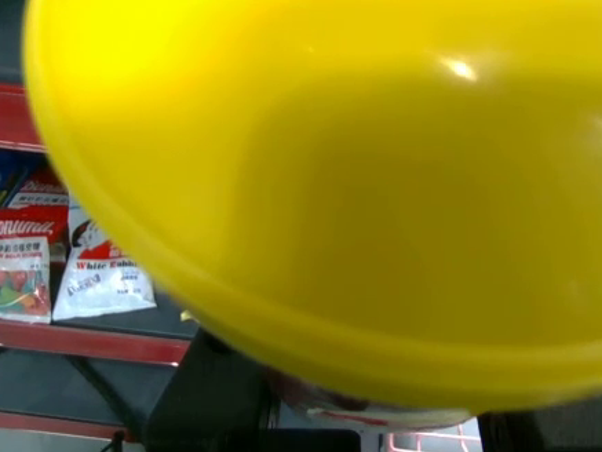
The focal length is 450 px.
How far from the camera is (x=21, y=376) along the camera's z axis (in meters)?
0.997

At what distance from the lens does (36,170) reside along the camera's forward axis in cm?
78.3

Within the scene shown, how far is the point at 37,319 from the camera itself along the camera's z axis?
642 millimetres

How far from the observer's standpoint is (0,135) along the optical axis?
29.7 centimetres

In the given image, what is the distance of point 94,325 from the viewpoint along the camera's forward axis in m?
0.638

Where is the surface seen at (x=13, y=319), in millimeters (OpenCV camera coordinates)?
(-395, 129, 642)

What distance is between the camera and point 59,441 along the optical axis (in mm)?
961

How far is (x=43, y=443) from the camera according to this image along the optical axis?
3.155 ft

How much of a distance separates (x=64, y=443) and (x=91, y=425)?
0.075 meters

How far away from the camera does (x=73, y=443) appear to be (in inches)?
37.79

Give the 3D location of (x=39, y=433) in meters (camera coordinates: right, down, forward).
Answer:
(-0.547, 0.436, 0.968)

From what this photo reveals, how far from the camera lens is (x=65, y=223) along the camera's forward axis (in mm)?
682

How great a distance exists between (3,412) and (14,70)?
3.075ft

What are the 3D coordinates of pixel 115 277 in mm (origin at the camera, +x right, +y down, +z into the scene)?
(-260, 73, 648)
